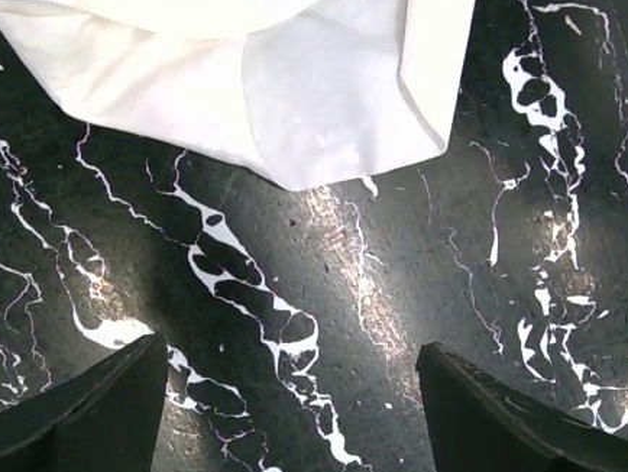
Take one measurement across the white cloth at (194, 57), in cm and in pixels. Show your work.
Actual size ≈ 18.1 cm
Endpoints: (20, 57), (463, 57)
Size in pixels = 463 − 20 = 443 px
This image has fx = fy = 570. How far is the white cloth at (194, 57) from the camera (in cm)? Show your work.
Depth = focal length × actual size ÷ size in pixels = 570 × 18.1 ÷ 443 = 23.3 cm
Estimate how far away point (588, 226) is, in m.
0.277
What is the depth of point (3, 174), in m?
0.226
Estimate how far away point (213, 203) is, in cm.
24.3
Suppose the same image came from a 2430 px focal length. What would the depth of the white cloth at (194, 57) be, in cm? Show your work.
Depth = focal length × actual size ÷ size in pixels = 2430 × 18.1 ÷ 443 = 99.3 cm
